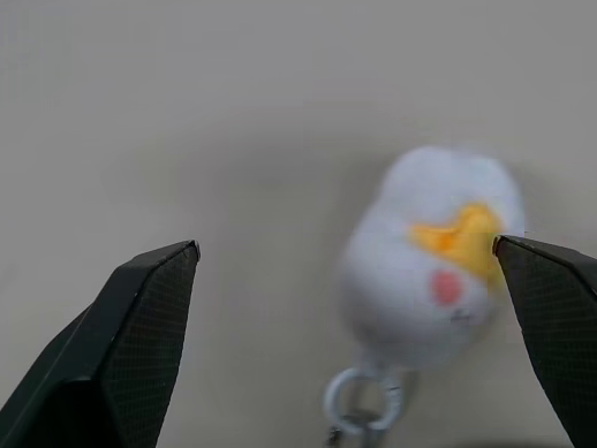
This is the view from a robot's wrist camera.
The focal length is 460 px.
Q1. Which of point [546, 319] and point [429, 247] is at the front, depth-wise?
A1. point [546, 319]

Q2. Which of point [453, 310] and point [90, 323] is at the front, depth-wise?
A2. point [90, 323]

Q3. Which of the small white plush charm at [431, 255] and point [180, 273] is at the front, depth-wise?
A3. point [180, 273]

